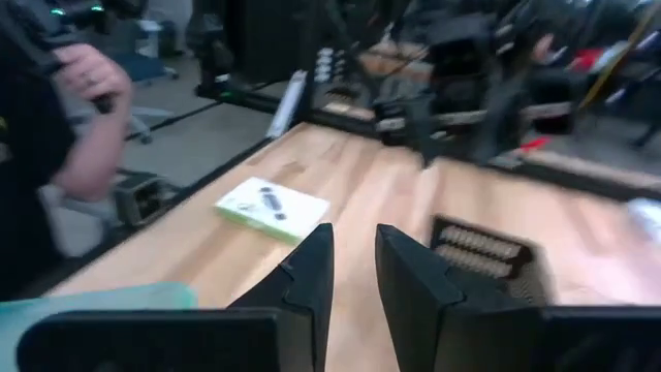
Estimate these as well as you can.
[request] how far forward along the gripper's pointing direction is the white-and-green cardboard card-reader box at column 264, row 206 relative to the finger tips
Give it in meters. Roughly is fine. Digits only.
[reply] 0.28
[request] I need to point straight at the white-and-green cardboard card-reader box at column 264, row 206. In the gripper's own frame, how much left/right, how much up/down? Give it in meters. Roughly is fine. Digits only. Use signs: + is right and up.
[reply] -0.09, -0.12
